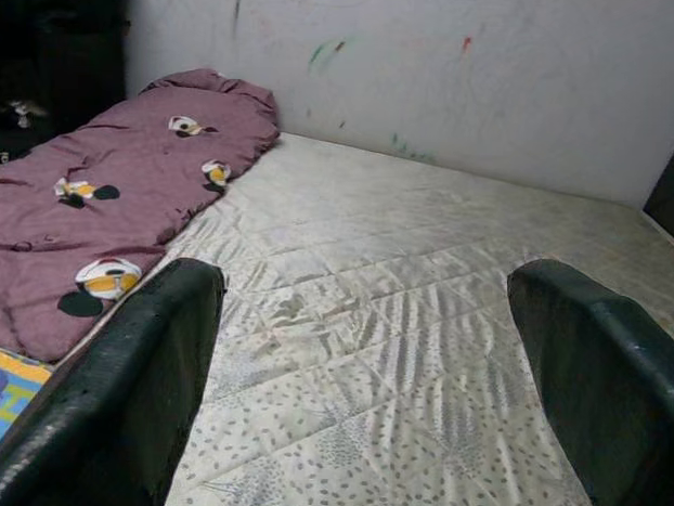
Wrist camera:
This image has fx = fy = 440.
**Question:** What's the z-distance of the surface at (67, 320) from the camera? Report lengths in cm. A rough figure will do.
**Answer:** around 59 centimeters

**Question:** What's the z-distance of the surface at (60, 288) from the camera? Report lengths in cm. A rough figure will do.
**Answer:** around 62 centimeters

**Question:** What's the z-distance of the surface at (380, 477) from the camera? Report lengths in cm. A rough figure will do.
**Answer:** around 49 centimeters

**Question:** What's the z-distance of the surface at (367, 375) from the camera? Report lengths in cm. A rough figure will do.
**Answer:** around 61 centimeters

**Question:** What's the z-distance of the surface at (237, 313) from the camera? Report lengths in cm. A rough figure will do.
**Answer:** around 67 centimeters

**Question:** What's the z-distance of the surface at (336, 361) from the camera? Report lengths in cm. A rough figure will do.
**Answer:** around 63 centimeters

